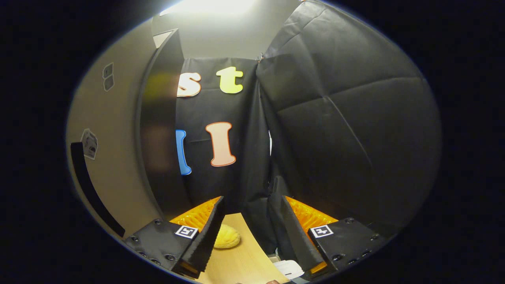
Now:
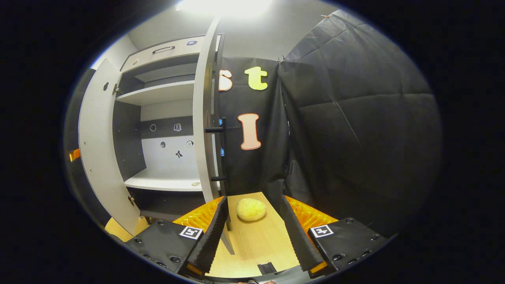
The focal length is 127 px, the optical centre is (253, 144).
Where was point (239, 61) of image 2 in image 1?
[211, 62]
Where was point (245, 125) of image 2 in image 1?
[215, 137]
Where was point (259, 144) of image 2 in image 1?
[233, 159]
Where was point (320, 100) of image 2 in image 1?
[305, 97]
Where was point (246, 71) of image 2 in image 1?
[218, 73]
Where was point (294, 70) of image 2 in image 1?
[273, 65]
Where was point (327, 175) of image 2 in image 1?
[317, 199]
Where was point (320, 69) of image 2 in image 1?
[301, 57]
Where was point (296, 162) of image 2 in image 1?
[281, 178]
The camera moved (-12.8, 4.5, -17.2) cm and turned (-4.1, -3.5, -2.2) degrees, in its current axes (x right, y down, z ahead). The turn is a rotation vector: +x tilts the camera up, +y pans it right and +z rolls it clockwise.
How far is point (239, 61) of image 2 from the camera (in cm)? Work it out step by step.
In image 1: (211, 62)
Lens distortion: too large to triangulate
Depth: about 89.4 cm
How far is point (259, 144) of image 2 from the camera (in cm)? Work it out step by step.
In image 1: (233, 159)
Lens distortion: small
Corrected for the turn = (233, 159) rotated by (4.1, 3.5, 2.2) degrees = (241, 149)
Shift in x = 241 - 259 = -18 px
Pixels from centre = 241 - 253 = -12 px
Depth = (focal length * move right - pixels from centre * move ahead) / shift = (127 * (-12.8) - (-12) * (-17.2)) / (-18) = (-1625.6 - 206.4) / (-18) = -1832 / (-18) = 101.8 cm
